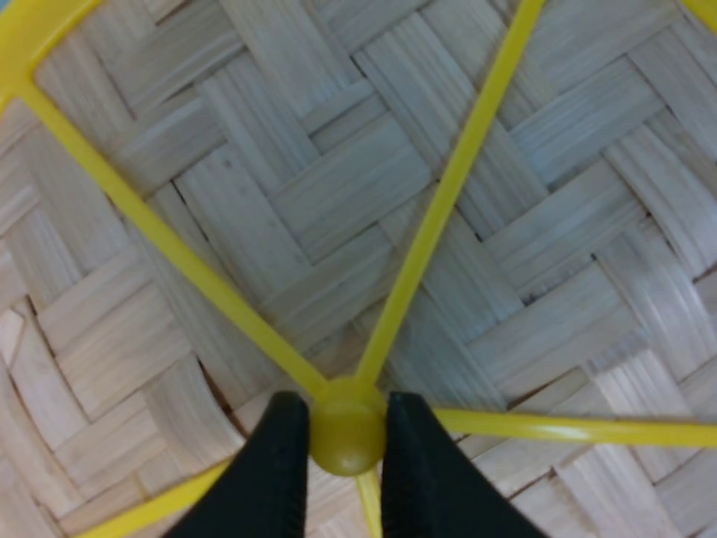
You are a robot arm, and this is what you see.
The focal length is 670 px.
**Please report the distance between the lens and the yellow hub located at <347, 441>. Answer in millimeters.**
approximately 106 mm

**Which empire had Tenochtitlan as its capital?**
Tenochtitlan was the capital of the Aztec Empire.

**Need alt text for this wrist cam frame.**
Dark gripper fingers at the round yellow centre of a spoked frame, over a woven mat-like surface.

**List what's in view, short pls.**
Yellow rods joined at a rounded knob, woven surface, dark gripper fingers

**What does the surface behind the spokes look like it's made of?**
It looks like woven strips of bamboo or a similar plant fibre.

